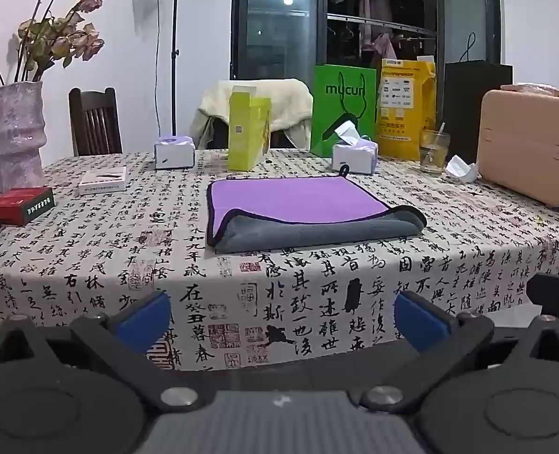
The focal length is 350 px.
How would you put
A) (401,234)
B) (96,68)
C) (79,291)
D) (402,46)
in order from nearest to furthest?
(79,291), (401,234), (96,68), (402,46)

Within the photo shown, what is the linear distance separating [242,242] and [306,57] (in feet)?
7.630

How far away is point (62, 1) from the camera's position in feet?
2.635

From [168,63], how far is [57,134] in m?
1.169

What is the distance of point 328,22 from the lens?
112.15 inches

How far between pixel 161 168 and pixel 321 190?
1.323ft

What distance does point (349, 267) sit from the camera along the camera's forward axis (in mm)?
385

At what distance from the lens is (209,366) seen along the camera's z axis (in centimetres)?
38.9

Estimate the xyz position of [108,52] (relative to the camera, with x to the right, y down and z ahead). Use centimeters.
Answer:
(-79.2, -79.3, 133.5)

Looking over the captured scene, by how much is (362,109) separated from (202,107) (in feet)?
3.069

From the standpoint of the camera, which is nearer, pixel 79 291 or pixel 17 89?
pixel 79 291

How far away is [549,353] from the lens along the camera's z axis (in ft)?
0.229

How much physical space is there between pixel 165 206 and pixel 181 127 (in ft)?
5.542

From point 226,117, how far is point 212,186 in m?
1.113

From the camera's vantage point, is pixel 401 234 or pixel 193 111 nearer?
pixel 401 234

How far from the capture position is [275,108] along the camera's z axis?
173.4cm

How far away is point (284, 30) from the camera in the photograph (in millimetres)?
2256

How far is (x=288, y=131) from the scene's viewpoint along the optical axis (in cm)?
177.5

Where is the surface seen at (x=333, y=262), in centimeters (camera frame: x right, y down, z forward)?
(6.0, 4.0, 38.9)

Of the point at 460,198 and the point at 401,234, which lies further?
the point at 460,198

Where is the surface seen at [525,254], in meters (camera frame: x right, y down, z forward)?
(0.368, 0.046, 0.433)

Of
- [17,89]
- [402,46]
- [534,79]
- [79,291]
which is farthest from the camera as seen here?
[402,46]

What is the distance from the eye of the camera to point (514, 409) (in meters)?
0.048
